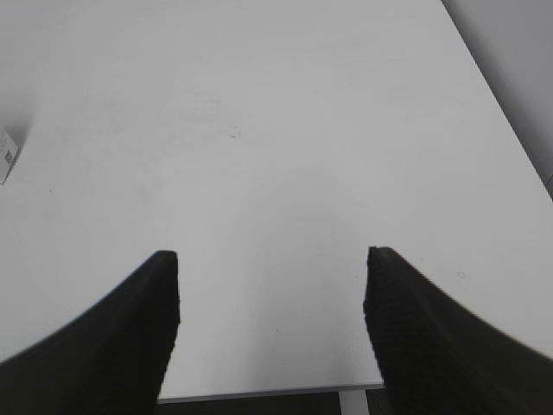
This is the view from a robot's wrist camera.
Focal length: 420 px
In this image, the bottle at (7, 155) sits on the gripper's left.
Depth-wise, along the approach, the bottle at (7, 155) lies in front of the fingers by 324 millimetres.
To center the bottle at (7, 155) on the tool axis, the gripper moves 269 millimetres left and 75 millimetres down.
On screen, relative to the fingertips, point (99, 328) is lower.
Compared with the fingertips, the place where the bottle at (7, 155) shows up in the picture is higher.
